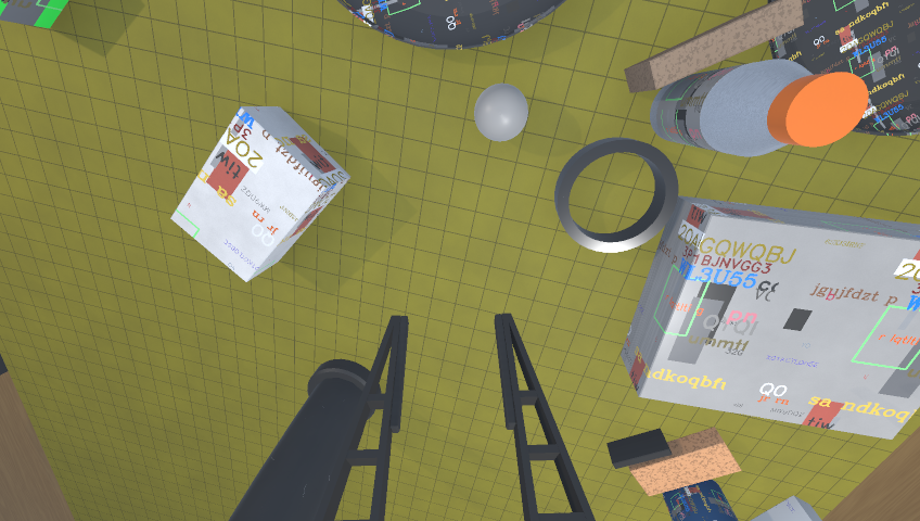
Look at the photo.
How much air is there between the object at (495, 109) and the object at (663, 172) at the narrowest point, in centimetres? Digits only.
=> 5.0
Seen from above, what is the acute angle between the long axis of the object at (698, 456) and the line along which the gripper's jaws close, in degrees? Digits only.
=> 36
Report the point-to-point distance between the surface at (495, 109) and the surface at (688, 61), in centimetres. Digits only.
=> 12.5
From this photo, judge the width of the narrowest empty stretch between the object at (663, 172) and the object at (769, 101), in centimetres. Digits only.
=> 1.1
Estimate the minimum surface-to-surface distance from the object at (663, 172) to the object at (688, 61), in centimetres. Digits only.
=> 3.3
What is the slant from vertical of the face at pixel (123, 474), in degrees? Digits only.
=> 90
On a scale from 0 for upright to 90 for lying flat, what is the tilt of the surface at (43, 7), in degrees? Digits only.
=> 0
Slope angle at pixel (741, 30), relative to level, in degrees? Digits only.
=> 0
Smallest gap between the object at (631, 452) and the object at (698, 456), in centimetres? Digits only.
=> 1.5
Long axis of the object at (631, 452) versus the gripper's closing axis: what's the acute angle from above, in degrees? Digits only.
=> 32
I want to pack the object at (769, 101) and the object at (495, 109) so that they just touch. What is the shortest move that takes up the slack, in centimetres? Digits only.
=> 9.8
